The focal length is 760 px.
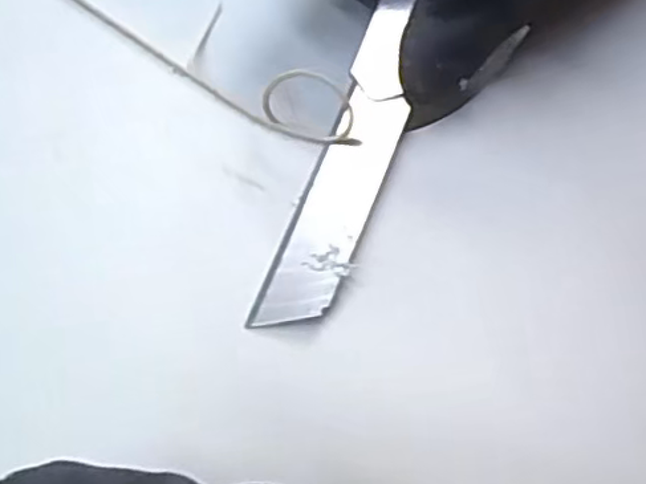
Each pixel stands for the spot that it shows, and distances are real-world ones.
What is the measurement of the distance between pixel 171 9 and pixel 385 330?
0.120m

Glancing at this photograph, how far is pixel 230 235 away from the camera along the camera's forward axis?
7.66 inches

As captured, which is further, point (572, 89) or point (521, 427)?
point (572, 89)

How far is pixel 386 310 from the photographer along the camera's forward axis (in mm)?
190

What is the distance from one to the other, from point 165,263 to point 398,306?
0.060m

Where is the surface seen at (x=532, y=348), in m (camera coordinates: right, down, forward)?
(0.051, 0.026, 0.189)

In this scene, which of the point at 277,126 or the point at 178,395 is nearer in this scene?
the point at 178,395

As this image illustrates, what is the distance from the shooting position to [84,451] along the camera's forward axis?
0.175 m

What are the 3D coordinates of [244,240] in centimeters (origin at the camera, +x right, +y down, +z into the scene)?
(-2.0, 0.0, 19.4)

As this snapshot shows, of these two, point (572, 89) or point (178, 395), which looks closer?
point (178, 395)

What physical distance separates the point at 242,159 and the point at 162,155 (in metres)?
0.021

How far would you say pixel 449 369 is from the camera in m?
0.187

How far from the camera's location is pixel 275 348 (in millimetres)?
186

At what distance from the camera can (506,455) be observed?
181 millimetres

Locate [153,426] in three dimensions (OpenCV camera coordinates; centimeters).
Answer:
(-3.9, 4.3, 17.8)

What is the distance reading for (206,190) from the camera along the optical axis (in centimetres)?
19.7

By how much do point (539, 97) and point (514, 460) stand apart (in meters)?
0.093

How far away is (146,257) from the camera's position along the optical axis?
0.631 ft

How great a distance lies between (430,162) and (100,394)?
10.0cm

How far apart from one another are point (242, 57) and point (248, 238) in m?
0.063

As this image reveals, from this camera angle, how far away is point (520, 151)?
0.660 ft
